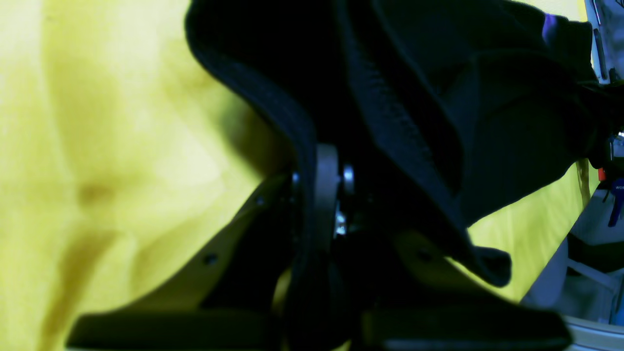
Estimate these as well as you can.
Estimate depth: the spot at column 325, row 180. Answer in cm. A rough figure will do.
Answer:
10 centimetres
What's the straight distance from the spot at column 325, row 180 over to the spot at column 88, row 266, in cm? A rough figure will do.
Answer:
8 centimetres
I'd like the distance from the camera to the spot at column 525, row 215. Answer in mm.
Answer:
274 millimetres
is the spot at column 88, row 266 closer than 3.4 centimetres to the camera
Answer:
no
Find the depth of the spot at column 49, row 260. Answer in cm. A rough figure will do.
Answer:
8 centimetres
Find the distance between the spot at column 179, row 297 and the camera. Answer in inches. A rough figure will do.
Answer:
2 inches
